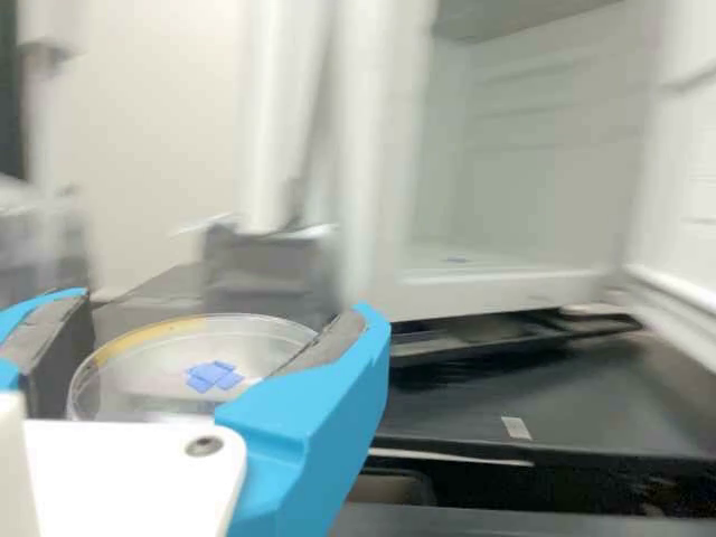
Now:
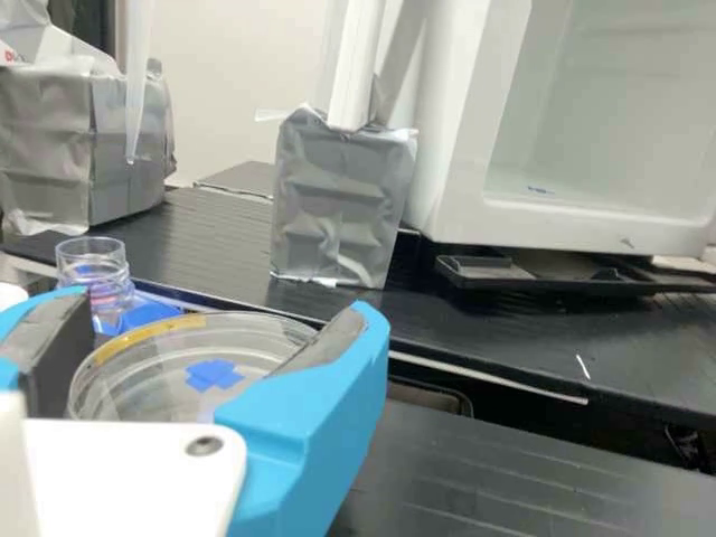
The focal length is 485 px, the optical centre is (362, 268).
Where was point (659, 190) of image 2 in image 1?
[562, 246]
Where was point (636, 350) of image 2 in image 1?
[565, 402]
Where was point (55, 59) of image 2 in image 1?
out of view
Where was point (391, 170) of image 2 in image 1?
[309, 265]
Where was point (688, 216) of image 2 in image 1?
[591, 266]
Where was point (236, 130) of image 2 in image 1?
[164, 234]
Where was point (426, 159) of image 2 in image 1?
[345, 248]
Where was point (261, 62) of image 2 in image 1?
[183, 168]
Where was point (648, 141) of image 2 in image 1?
[543, 204]
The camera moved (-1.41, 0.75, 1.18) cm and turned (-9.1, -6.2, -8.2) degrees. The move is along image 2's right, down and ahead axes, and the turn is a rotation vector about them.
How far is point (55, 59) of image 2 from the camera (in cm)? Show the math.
In image 1: out of view, so can't triangulate
Depth ≈ 39.5 cm
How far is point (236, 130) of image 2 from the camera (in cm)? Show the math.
In image 1: (164, 234)
Lens distortion: small
Corrected for the turn = (164, 234) rotated by (9.1, 6.2, 8.2) degrees = (230, 134)
Parallax in x = 230 - 236 = -6 px, too small to triangulate
Depth ≈ 116.0 cm
